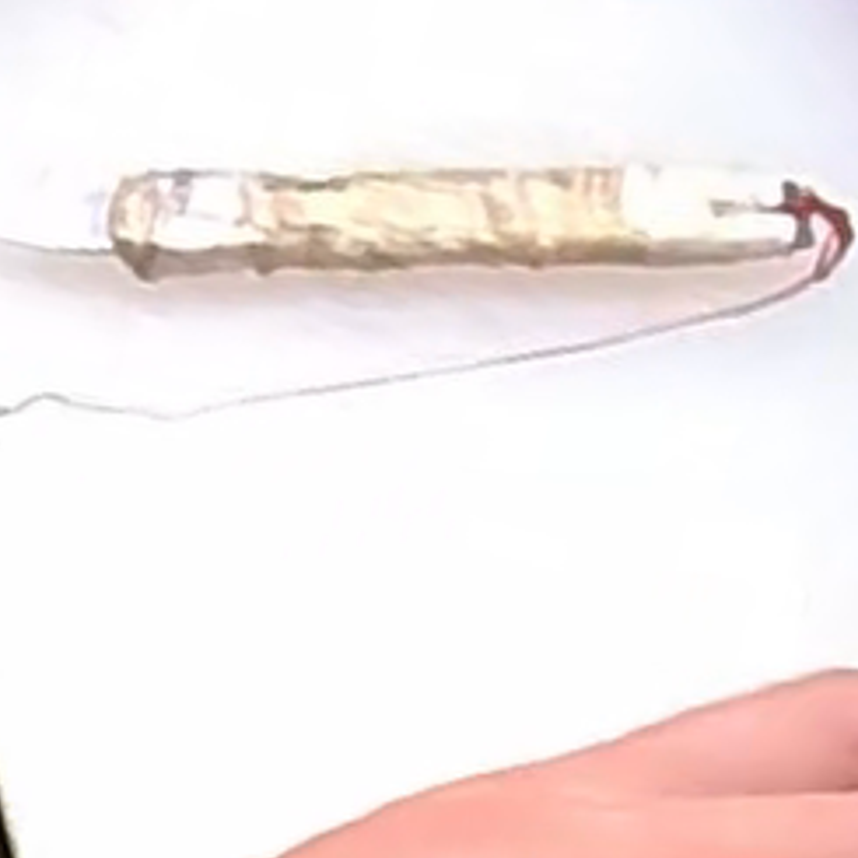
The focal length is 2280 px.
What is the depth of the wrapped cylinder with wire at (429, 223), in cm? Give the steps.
Edges: (105, 227), (842, 209)
Physical size ≈ 15.1 cm
Size in pixels = √((842 - 105)² + (227 - 209)²) = 737 px
Depth = focal length · physical size / size in pixels = 2280 · 15.1 / 737 = 46.7 cm
